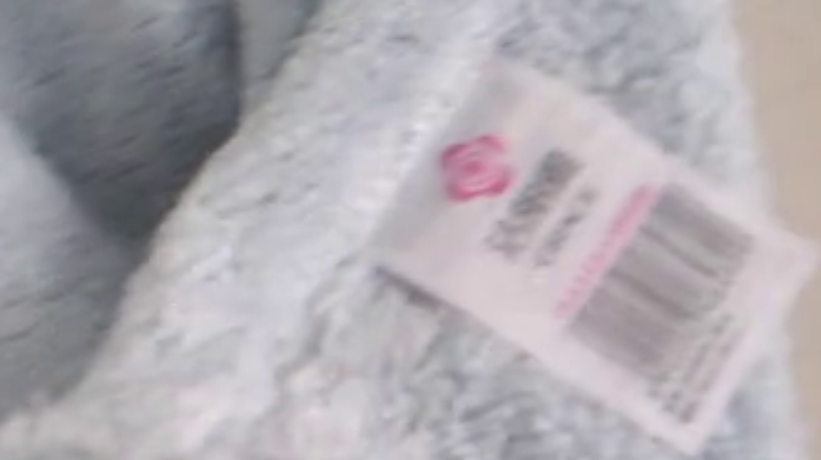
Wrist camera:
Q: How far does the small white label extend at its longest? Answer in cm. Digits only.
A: 4.3
